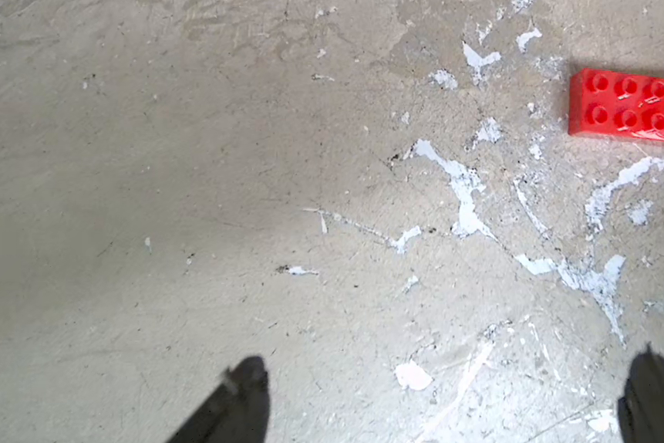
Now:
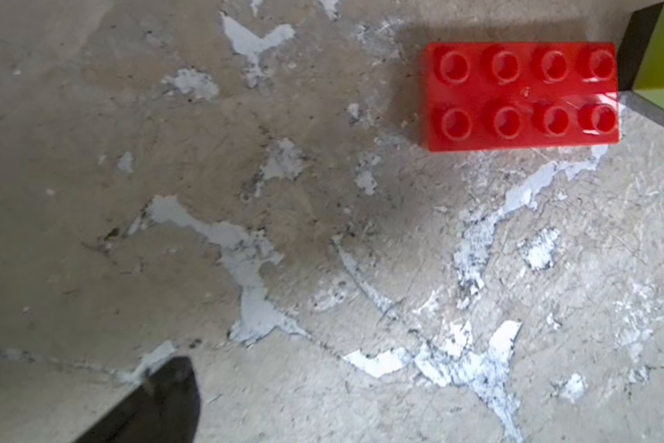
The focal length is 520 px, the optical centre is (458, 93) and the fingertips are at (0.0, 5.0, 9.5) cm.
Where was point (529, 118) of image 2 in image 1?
[640, 118]
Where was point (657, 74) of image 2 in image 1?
out of view
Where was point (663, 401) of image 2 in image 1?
out of view
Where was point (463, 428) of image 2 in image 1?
[585, 320]
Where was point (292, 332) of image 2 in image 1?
[486, 235]
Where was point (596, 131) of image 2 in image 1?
out of view
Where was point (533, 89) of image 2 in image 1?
[642, 102]
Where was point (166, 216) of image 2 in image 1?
[424, 152]
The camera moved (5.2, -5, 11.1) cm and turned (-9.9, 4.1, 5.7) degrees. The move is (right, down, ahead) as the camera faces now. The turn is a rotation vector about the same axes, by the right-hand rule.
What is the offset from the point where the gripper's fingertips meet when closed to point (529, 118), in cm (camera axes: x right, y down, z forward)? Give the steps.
Same point in image 1: (640, 118)
Lens distortion: small
Without the rotation = (640, 118) rotated by (9.9, -4.1, -5.7) degrees = (598, 12)
Disparity in y = 12 − 118 = -106 px
Pixels from centre = 12 − 93 = -81 px
Depth = (focal length × move down − pixels from centre × move ahead) ÷ disparity = (520 × (-5) − (-81) × 11.1) ÷ (-106) = (-2600 − (-899.1)) ÷ (-106) = -1700.9 ÷ (-106) = 16.0 cm
Right of the camera = (x − centre x) × depth ÷ focal length = (529 − 458) × 16.0 ÷ 520 = 2.2 cm
Down from the camera = (y − centre y) × depth ÷ focal length = (118 − 93) × 16.0 ÷ 520 = 0.8 cm
Offset = (right, down, depth) − fingertips = (2.2, 0.8, 16.0) − (0.0, 5.0, 9.5) = (2.2, -4.2, 6.5) cm
If I closed now, would that point be between the fingertips? no
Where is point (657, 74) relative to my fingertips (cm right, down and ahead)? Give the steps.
Same point in image 1: out of view, so can't triangulate
Depth ≈ 16.0 cm
Right of the camera = (x − centre x) × depth ÷ focal length = (657 − 458) × 16.0 ÷ 520 = 6.1 cm
Down from the camera = (y − centre y) × depth ÷ focal length = (74 − 93) × 16.0 ÷ 520 = -0.6 cm
Offset = (right, down, depth) − fingertips = (6.1, -0.6, 16.0) − (0.0, 5.0, 9.5) = (6.1, -5.6, 6.5) cm
If I closed now, would that point be between the fingertips? no
